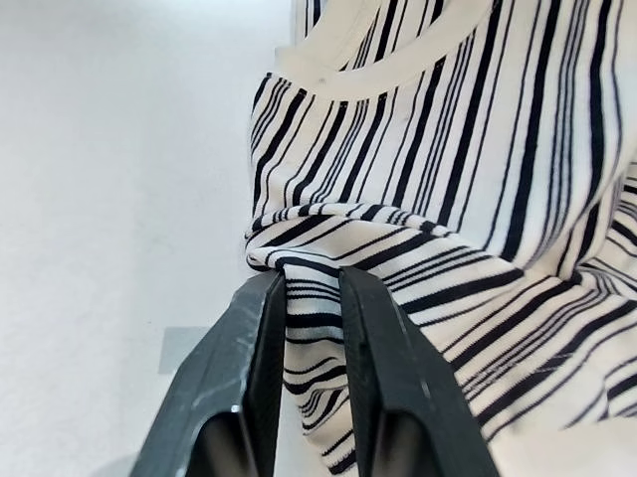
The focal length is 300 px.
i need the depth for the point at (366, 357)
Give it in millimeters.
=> Somewhere near 62mm.
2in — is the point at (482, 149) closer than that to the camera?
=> no
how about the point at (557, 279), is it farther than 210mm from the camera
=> no
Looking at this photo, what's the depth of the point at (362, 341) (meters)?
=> Roughly 0.065m.
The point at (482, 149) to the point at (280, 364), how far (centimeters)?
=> About 10.0cm, straight-line.
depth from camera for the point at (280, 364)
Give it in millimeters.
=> Close to 80mm.
